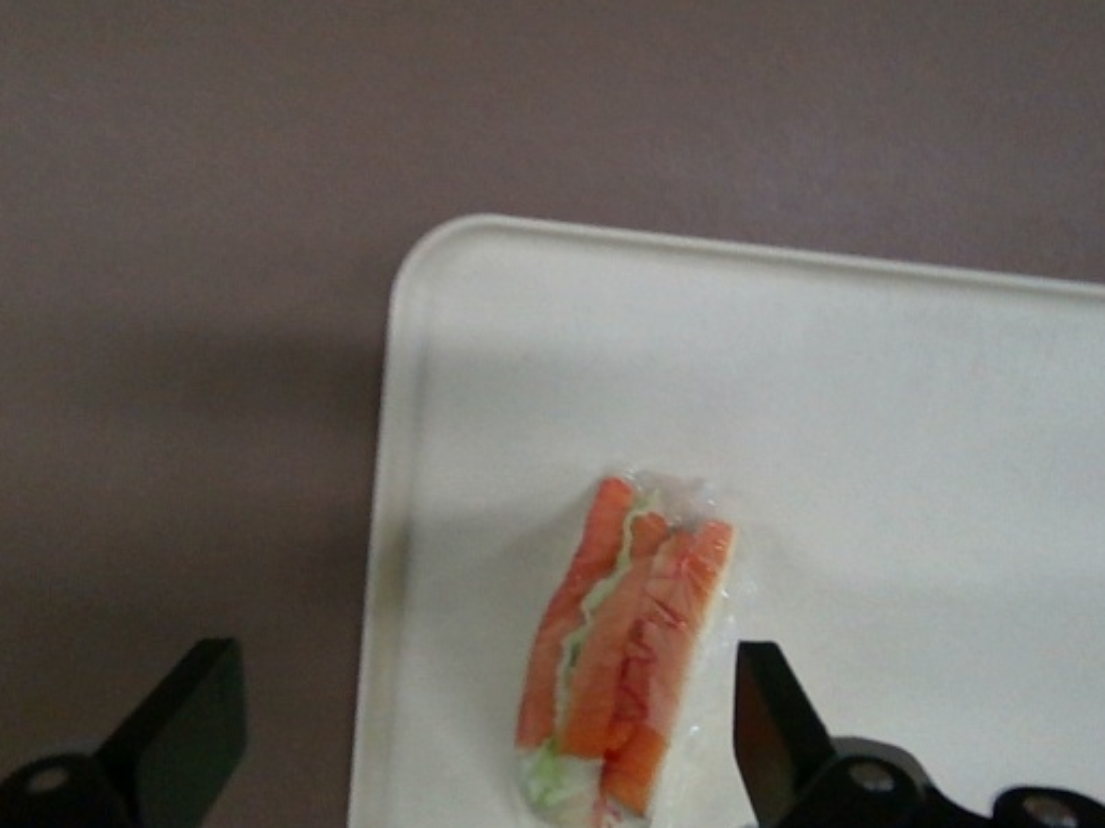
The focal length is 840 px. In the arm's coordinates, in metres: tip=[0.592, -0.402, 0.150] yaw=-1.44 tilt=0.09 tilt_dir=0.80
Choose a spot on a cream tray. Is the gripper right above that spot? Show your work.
Cream tray: pixel (942, 418)
Where the gripper would land: (545, 489)
Gap right in the image ≈ 0.144 m
Gap up in the image ≈ 0.025 m
Image right, in the arm's axes = (cos(yaw), sin(yaw)) = (cos(-1.44), sin(-1.44)) = (0.130, -0.991)
Image up, in the arm's axes = (-sin(yaw), cos(yaw)) = (0.991, 0.130)
Move = gap right × image right + gap up × image up = 0.144 × (0.130, -0.991) + 0.025 × (0.991, 0.130) = (0.043, -0.139) m
Target = tip + move = (0.592, -0.402) + (0.043, -0.139) = (0.635, -0.541) m
Length of the move = √(0.043² + (-0.139)²) = 0.145 m
Lined up (within 0.02 m)? 0.145 ≥ 0.02, so no
